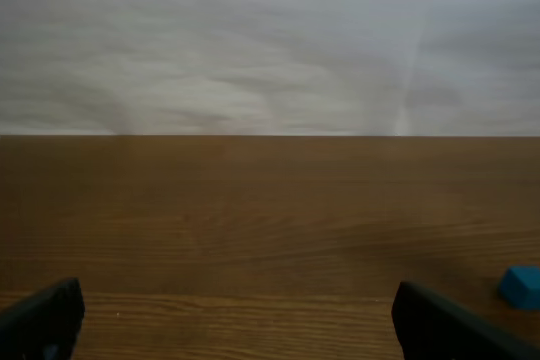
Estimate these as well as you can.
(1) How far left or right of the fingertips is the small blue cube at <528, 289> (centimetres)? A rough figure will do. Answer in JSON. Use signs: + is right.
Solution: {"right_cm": 24}
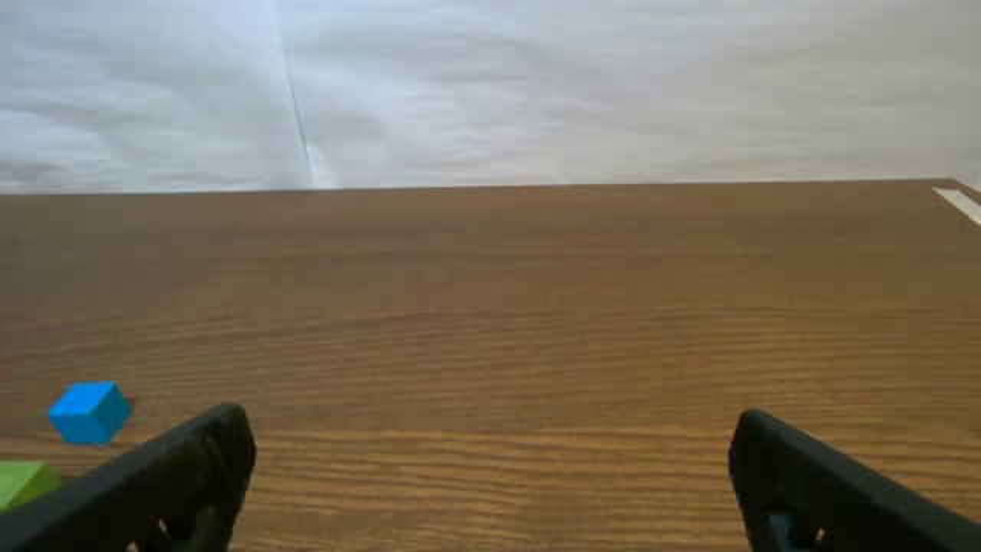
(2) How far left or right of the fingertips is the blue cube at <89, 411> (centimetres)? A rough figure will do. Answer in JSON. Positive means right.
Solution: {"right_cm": -24}
